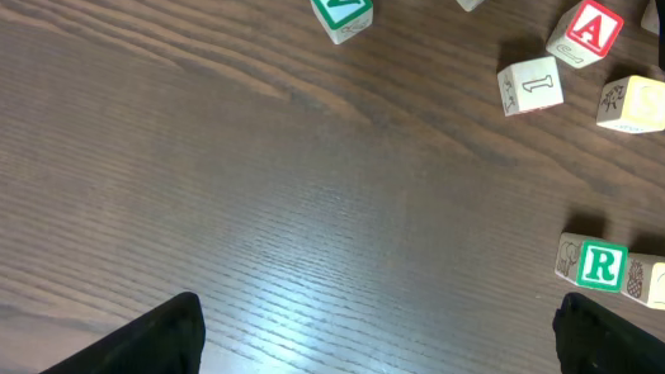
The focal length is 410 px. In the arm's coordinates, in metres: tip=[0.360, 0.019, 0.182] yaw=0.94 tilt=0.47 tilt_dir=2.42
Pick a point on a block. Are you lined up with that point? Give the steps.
Block: at (340, 0)
Where the gripper would land: (360, 223)
Gap right in the picture ≈ -0.015 m
Gap up in the picture ≈ 0.140 m
Picture right, in the arm's axes = (cos(yaw), sin(yaw)) = (cos(0.94), sin(0.94)) = (0.590, 0.808)
Picture up, in the arm's axes = (-sin(yaw), cos(yaw)) = (-0.808, 0.590)
Move = gap right × picture right + gap up × picture up = -0.015 × (0.590, 0.808) + 0.140 × (-0.808, 0.590) = (-0.122, 0.070) m
Goal = tip + move = (0.360, 0.019) + (-0.122, 0.070) = (0.238, 0.089) m
Length of the move = √((-0.122)² + 0.070²) = 0.141 m
Lined up (within 0.02 m)? 0.141 ≥ 0.02, so no
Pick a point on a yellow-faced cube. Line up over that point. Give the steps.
Yellow-faced cube: at (636, 96)
Where the gripper would land: (360, 223)
Gap right in the picture ≈ 0.172 m
Gap up in the picture ≈ 0.086 m
Picture right, in the arm's axes = (cos(yaw), sin(yaw)) = (cos(0.94), sin(0.94)) = (0.590, 0.808)
Picture up, in the arm's axes = (-sin(yaw), cos(yaw)) = (-0.808, 0.590)
Move = gap right × picture right + gap up × picture up = 0.172 × (0.590, 0.808) + 0.086 × (-0.808, 0.590) = (0.032, 0.190) m
Goal = tip + move = (0.360, 0.019) + (0.032, 0.190) = (0.392, 0.209) m
Length of the move = √(0.032² + 0.190²) = 0.193 m
Lined up to begin with (within 0.02 m)? 0.193 ≥ 0.02, so no
